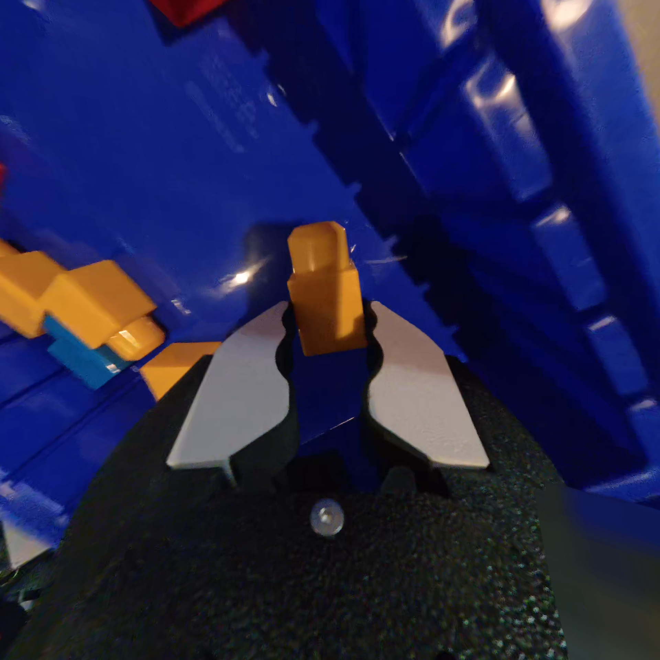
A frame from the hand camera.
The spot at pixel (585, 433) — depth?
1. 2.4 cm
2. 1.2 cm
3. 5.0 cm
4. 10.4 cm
4. 10.4 cm
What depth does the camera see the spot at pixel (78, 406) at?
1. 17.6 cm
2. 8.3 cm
1. 17.6 cm
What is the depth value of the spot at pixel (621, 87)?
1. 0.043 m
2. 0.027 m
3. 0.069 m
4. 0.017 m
1. 0.043 m
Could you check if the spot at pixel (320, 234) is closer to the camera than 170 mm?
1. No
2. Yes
2. Yes
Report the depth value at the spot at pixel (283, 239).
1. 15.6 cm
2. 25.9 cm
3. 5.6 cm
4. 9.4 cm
1. 15.6 cm
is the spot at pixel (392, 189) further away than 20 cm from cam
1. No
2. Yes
1. No
